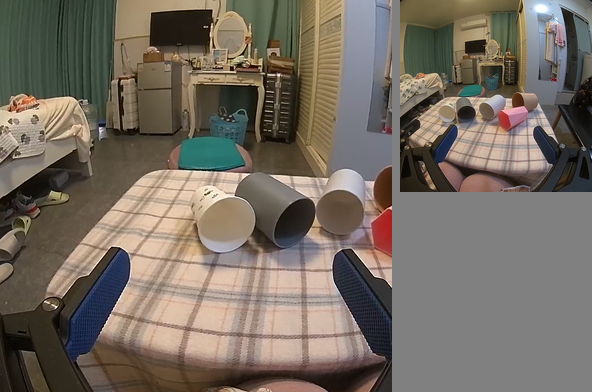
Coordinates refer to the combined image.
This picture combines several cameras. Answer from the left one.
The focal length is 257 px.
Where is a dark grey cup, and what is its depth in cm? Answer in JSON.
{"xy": [277, 214], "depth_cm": 28.7}
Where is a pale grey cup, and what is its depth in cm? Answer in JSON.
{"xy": [342, 202], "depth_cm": 32.0}
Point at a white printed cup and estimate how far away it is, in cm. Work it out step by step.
Pixel: (223, 218)
Edges: (195, 225), (252, 208)
Span in the image = √((252 - 195)² + (225 - 208)²) = 59 px
Physical span ≈ 6.9 cm
Distance = focal length × physical span / span in the image = 257 × 6.9 / 59 = 30.1 cm
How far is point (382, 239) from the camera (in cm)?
29.5
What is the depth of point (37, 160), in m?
1.109
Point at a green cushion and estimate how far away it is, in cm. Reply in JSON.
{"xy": [211, 154], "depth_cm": 77.2}
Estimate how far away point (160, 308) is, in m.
0.222
